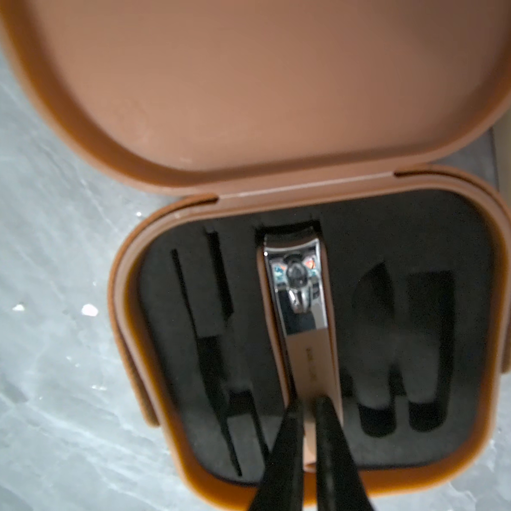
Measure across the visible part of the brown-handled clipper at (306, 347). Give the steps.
Physical span ≈ 1.7 cm
Edge pixels: (279, 350), (335, 344)
Span in pixels = √((335 − 279)² + (350 − 344)²) = 56 px
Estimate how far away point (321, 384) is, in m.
0.091
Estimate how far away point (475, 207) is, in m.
0.077
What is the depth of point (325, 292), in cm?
8.2
